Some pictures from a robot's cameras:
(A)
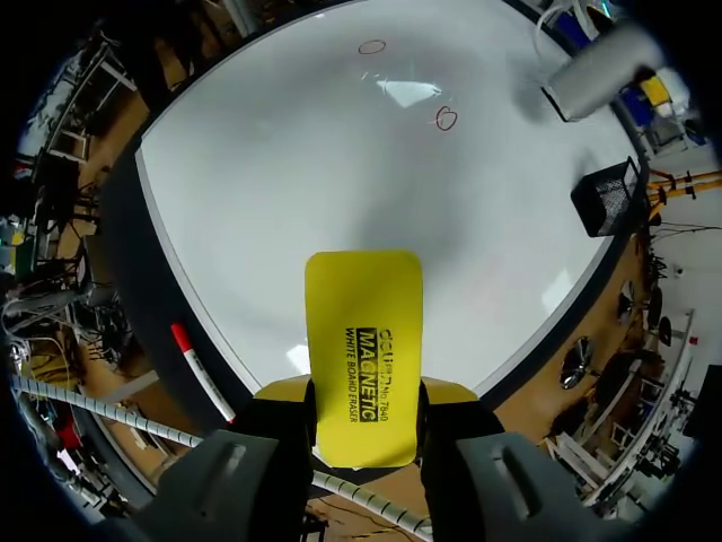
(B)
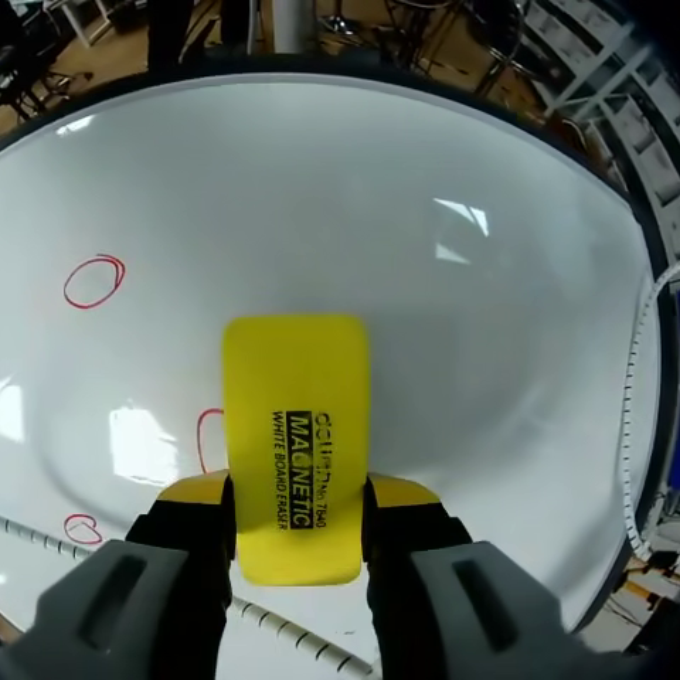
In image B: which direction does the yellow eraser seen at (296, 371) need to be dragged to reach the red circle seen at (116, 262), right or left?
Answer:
left
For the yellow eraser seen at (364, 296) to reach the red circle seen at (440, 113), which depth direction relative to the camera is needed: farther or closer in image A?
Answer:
farther
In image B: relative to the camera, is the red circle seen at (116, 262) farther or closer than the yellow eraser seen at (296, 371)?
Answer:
farther
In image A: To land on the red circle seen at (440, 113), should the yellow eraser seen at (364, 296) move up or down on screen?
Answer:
up
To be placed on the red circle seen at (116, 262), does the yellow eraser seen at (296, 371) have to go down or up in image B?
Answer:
up
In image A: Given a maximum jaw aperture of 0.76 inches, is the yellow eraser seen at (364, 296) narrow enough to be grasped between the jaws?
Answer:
No.
